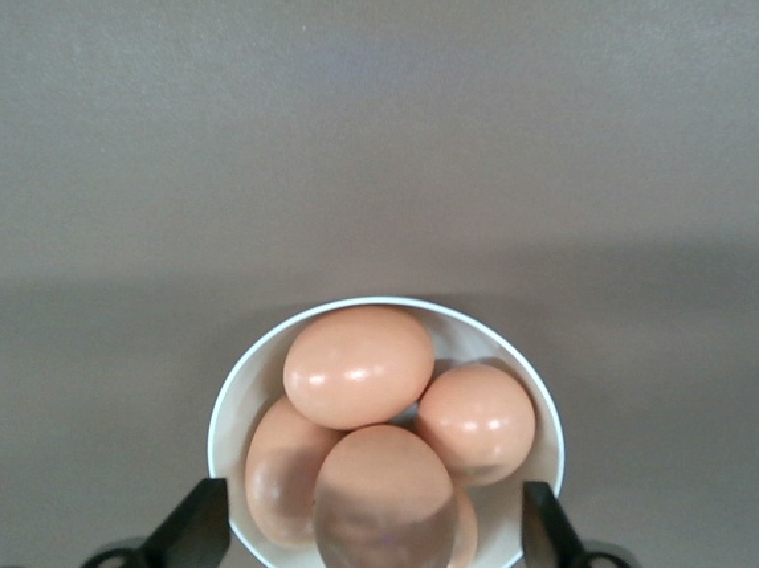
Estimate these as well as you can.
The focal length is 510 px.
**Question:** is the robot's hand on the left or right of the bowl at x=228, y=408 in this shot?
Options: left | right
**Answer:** right

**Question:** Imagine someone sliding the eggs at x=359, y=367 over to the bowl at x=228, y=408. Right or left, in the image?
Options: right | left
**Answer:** left

